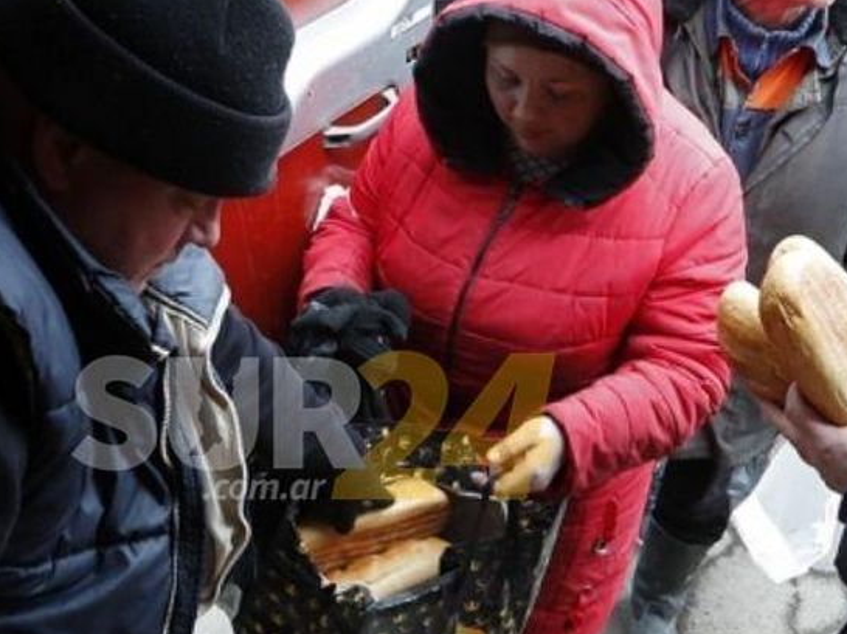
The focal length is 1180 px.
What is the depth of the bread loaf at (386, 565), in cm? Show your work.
Edge pixels: (336, 587), (448, 543)
Actual size: about 20.3 cm
Size in pixels = sqrt((448 - 336)^2 + (587 - 543)^2) = 120 px
Depth = focal length * actual size / size in pixels = 1180 * 20.3 / 120 = 199.6 cm
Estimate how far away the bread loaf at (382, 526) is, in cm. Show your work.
Edge pixels: (300, 546), (448, 497)
Actual size: about 26.1 cm
Size in pixels = sqrt((448 - 300)^2 + (546 - 497)^2) = 156 px
Depth = focal length * actual size / size in pixels = 1180 * 26.1 / 156 = 197.4 cm
